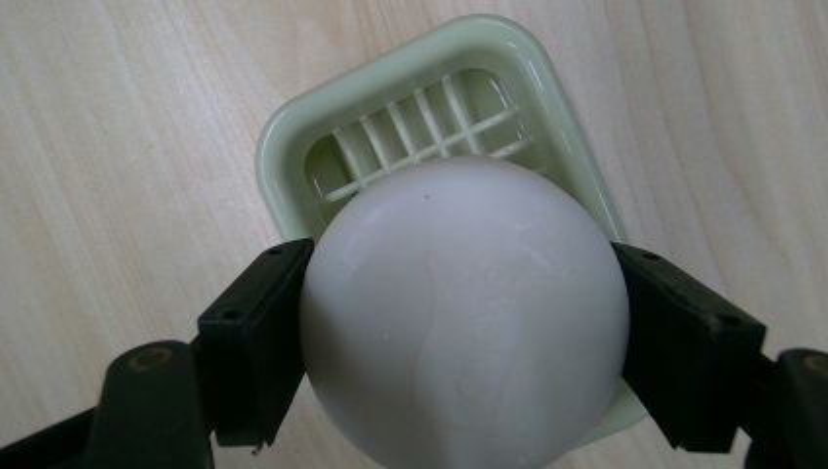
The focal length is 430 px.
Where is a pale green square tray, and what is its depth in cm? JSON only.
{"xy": [288, 147], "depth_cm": 11.5}
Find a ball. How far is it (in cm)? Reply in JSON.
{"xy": [465, 313], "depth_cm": 7.3}
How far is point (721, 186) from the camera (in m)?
0.14
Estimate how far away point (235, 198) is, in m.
0.15
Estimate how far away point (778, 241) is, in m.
0.14
